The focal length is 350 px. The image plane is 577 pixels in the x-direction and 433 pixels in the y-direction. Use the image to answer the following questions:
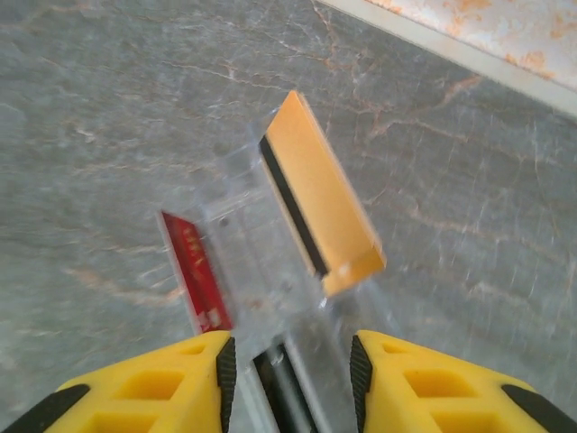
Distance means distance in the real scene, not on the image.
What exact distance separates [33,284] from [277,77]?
0.263m

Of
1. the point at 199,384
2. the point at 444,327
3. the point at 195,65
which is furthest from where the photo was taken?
the point at 195,65

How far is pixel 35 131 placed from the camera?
319mm

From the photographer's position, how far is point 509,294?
24.0cm

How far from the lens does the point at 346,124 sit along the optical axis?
286 mm

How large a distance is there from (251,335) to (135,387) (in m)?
0.190

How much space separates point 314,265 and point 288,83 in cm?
18.2

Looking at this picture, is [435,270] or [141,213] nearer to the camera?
[435,270]

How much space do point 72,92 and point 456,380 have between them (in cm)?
37.9

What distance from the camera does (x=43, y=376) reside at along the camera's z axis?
26.2 centimetres

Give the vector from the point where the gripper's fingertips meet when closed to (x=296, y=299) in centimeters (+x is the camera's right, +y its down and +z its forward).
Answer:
(0.3, 2.7, 16.2)

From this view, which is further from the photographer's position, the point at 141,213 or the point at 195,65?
the point at 195,65

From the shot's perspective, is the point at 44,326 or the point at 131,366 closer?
the point at 131,366

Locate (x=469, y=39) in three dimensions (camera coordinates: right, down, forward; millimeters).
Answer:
(152, -150, 300)

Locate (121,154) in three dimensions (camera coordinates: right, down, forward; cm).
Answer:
(-14.7, -5.1, 30.3)

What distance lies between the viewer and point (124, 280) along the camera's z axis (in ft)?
0.897

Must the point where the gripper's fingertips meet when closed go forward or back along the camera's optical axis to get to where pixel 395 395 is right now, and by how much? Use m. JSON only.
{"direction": "back", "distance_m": 0.033}

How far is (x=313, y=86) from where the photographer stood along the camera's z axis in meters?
0.299

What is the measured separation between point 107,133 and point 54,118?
59 mm

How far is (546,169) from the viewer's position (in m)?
0.259

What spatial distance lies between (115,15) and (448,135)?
0.332m

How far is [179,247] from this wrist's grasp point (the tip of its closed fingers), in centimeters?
16.7

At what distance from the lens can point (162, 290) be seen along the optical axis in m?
0.268

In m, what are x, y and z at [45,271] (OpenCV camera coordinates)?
(-0.200, 0.047, 0.283)

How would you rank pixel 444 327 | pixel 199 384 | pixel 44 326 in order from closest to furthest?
pixel 199 384
pixel 444 327
pixel 44 326

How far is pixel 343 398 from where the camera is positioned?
0.771 ft

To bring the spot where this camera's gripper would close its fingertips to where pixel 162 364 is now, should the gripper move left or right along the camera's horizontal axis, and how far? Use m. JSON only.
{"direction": "left", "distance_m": 0.027}
